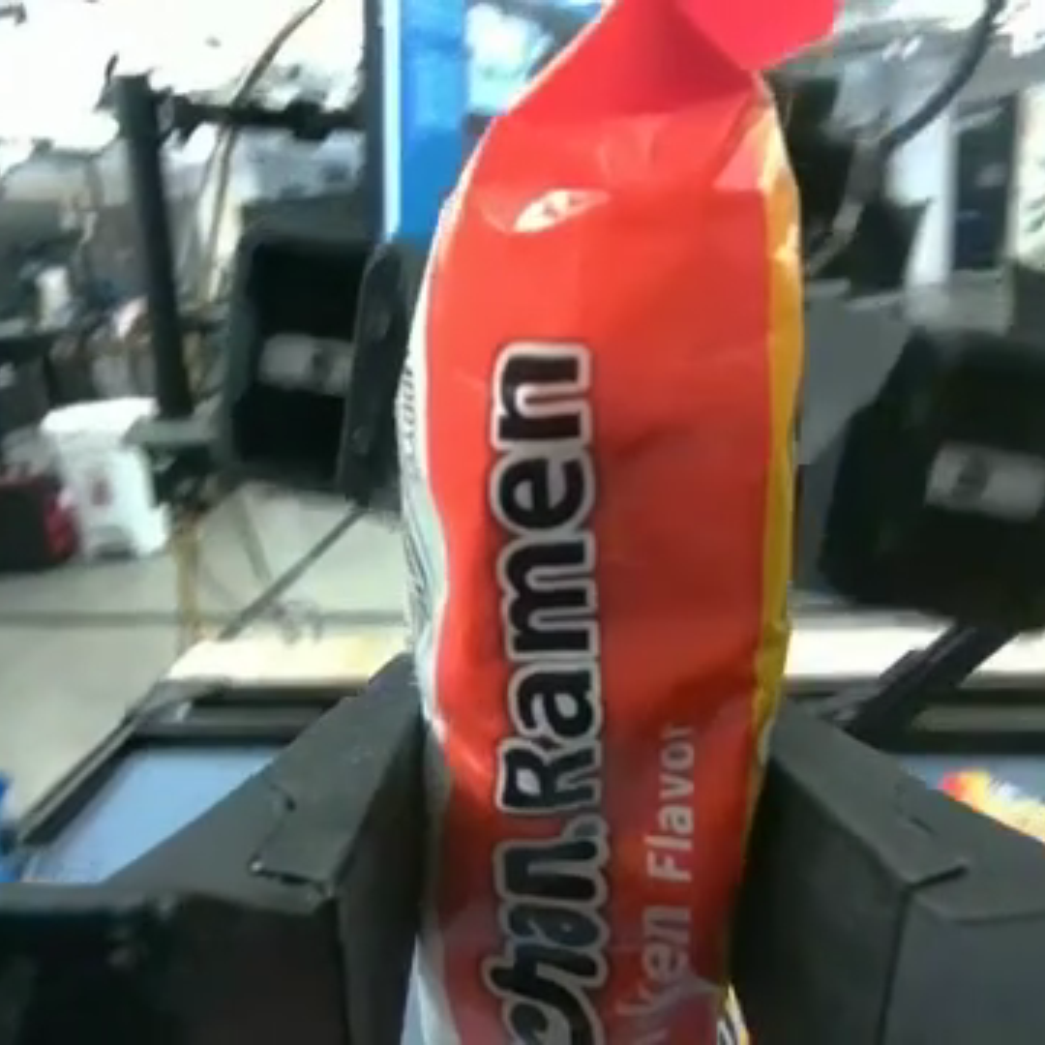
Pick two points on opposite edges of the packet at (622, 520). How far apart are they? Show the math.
True size ≈ 3.2 cm
Edge pixels: (403, 502), (791, 534)
Size in the image = √((791 − 403)² + (534 − 502)²) = 389 px
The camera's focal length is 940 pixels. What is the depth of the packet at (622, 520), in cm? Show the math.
Depth = focal length × true size / size in the image = 940 × 3.2 / 389 = 7.7 cm
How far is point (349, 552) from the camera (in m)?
3.544
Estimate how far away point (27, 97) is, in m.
4.224
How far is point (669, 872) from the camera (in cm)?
7.9
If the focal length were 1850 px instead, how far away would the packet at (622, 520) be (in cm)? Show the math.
Depth = focal length × true size / size in the image = 1850 × 3.2 / 389 = 15.2 cm
